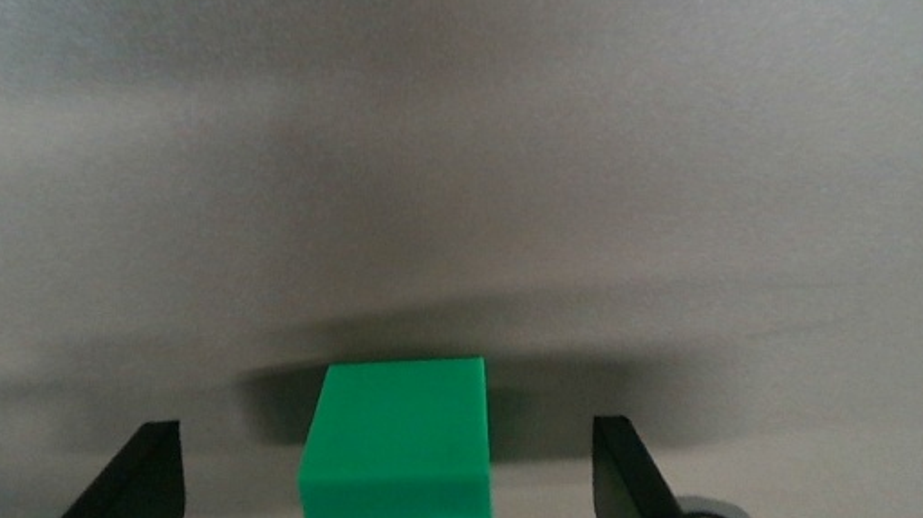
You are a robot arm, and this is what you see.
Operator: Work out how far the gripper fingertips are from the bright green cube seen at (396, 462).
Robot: 0.043 meters
